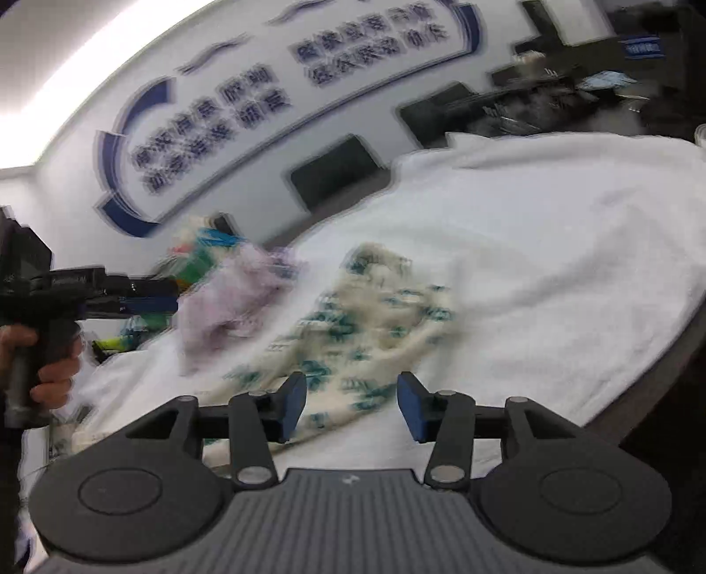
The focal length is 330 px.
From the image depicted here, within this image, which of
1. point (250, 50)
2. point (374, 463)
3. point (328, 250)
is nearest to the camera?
point (374, 463)

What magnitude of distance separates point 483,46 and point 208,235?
128.26 inches

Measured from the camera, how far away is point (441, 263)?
1.071ft

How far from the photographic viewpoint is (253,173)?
8.187 feet

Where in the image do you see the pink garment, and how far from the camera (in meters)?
(230, 300), 0.440 meters

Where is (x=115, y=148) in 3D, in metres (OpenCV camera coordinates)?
(-2.094, -1.337, 2.100)

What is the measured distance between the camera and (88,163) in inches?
81.39

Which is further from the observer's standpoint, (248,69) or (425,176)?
(248,69)

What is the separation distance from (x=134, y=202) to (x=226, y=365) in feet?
9.03

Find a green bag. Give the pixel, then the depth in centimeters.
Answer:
[198,261], 81.1 centimeters

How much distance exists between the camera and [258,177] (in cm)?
251.7

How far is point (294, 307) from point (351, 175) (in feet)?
4.61

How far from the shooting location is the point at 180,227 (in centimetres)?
250.7

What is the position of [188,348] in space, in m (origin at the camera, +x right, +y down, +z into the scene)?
(-0.230, 0.068, 0.416)

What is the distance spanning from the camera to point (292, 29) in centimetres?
205.9

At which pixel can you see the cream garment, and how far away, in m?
(353, 318), 0.253 m

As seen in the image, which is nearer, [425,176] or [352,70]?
[425,176]

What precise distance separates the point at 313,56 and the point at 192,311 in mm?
2715

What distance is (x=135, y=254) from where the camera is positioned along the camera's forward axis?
97.51 inches

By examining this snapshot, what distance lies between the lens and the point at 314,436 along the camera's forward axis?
21.5 centimetres
